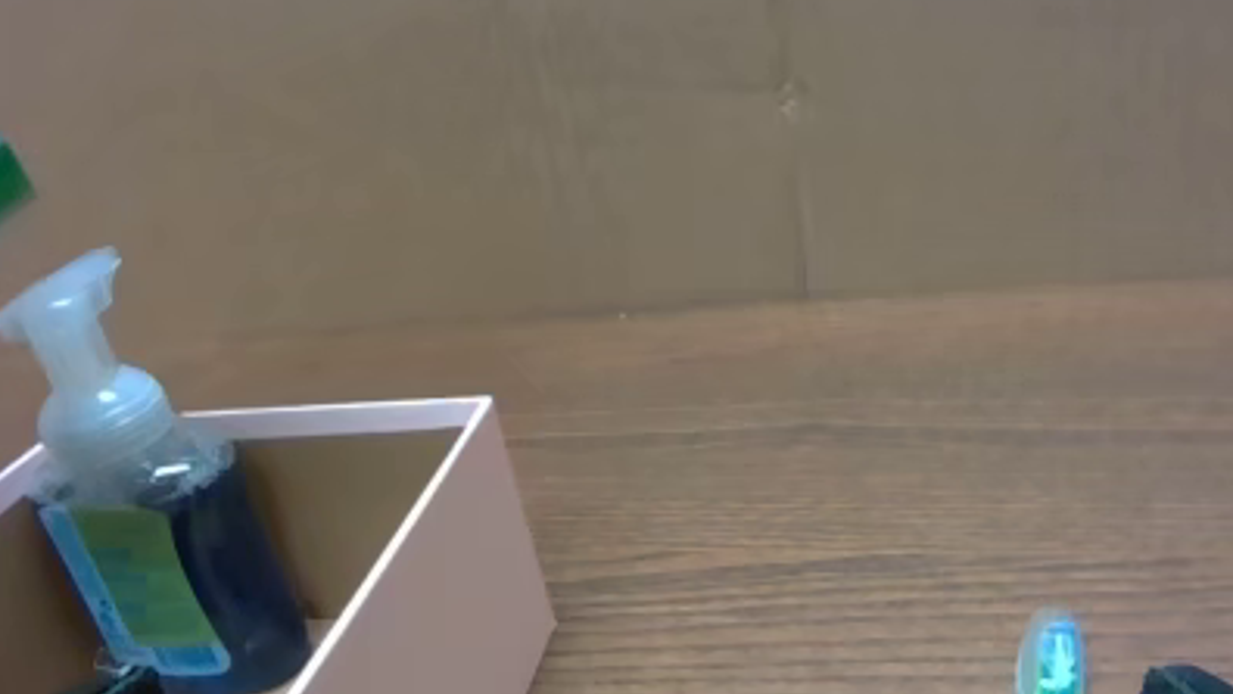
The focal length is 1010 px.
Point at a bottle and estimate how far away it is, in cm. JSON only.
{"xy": [141, 499], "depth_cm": 35.2}
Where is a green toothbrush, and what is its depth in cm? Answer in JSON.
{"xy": [1050, 651], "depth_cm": 31.2}
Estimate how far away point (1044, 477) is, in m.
0.427
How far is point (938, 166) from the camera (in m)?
0.575
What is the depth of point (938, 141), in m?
0.569
